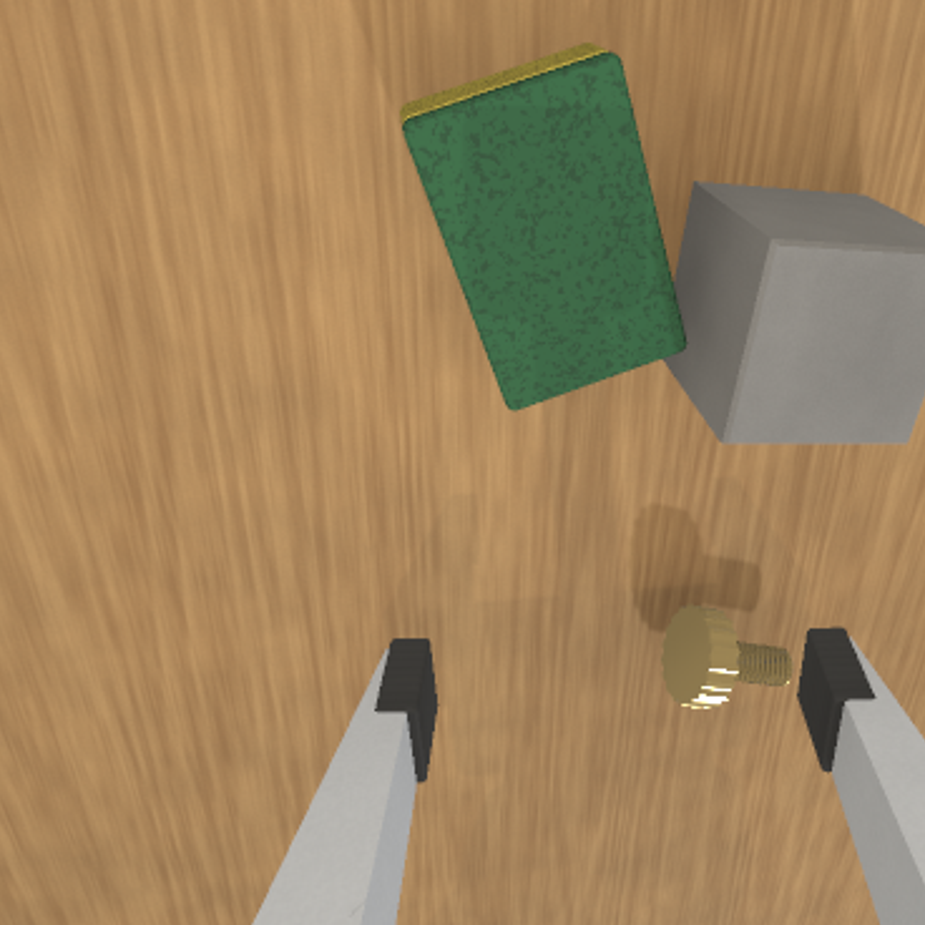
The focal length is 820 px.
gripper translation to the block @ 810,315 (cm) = right by 5.6; up by 4.0; forward by 8.2
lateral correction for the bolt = right
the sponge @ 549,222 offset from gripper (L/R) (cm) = left by 1.3
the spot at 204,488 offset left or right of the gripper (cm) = left by 12.8
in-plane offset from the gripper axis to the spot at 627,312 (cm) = right by 0.9; up by 3.2
